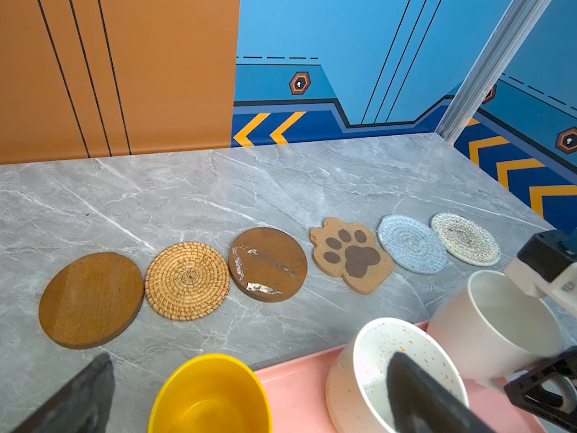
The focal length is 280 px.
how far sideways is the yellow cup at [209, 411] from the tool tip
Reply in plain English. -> The sideways correction needed to align the end effector with the yellow cup at [209, 411] is 3.8 centimeters to the left.
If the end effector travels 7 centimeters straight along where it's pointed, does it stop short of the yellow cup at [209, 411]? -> yes
